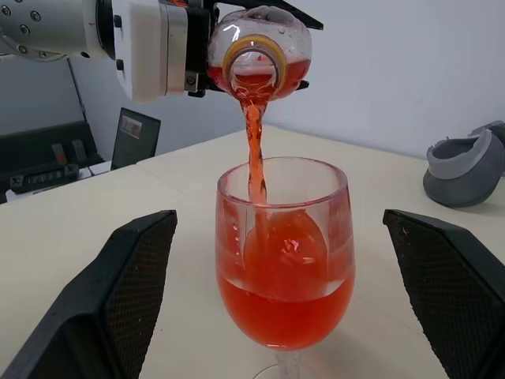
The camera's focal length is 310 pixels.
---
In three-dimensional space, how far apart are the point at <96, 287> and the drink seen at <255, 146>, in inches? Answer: 4.5 in
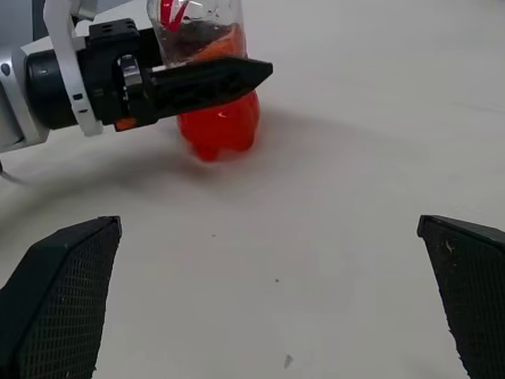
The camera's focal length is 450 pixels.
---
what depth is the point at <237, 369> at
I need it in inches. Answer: 7.3 in
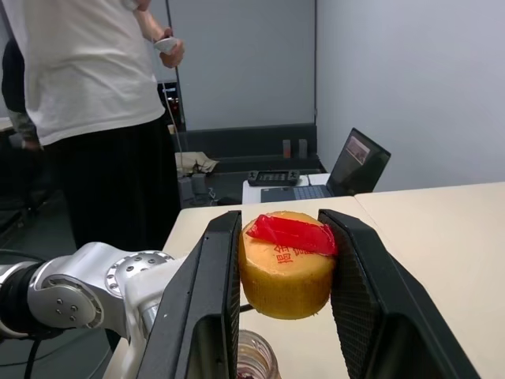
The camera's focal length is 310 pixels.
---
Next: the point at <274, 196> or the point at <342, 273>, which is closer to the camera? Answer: the point at <342, 273>
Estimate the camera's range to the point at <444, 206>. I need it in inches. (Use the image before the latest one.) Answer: 9.6 in
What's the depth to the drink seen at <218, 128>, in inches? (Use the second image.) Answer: 11.9 in
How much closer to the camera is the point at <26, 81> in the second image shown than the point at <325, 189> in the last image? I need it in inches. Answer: 32.7 in
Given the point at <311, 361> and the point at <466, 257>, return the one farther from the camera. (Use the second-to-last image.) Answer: the point at <311, 361>
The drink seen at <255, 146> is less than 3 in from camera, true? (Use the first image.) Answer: no
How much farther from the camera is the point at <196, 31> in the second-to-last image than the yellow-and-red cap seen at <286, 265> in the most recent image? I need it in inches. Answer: 7.0 in
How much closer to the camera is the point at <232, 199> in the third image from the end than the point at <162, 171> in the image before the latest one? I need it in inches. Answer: 6.9 in
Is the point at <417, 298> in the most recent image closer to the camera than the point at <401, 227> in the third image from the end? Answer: yes
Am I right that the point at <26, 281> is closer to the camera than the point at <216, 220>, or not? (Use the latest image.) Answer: no
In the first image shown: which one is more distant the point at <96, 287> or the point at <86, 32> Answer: the point at <86, 32>
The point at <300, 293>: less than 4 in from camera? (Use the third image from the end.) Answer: no
